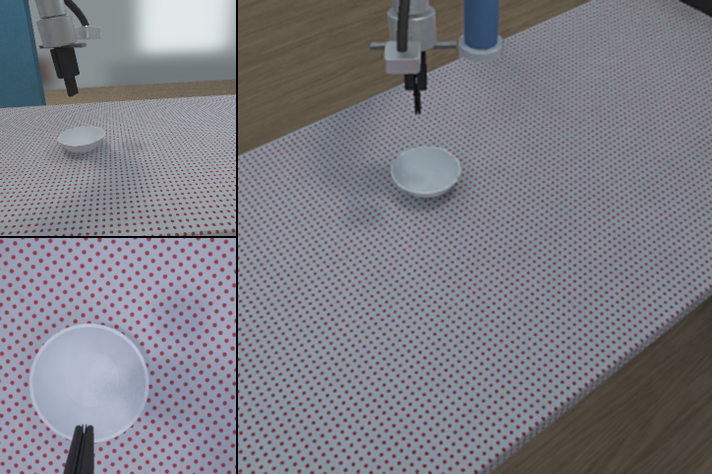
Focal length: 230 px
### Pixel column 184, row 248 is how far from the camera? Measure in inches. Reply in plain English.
Somewhere near 9.6 inches.

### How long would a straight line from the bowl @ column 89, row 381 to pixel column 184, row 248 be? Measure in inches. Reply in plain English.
Approximately 6.8 inches.

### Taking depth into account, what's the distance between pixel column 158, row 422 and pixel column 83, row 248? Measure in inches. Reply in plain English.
roughly 8.0 inches

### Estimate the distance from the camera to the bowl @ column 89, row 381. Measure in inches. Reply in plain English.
Depth: 9.4 inches.

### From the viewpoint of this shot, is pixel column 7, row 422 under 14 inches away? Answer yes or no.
Yes

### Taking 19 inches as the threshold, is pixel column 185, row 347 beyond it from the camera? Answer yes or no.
No

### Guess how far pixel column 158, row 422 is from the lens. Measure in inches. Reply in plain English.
It's about 9.7 inches away.

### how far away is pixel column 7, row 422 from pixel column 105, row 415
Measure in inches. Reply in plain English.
That's roughly 4.2 inches.

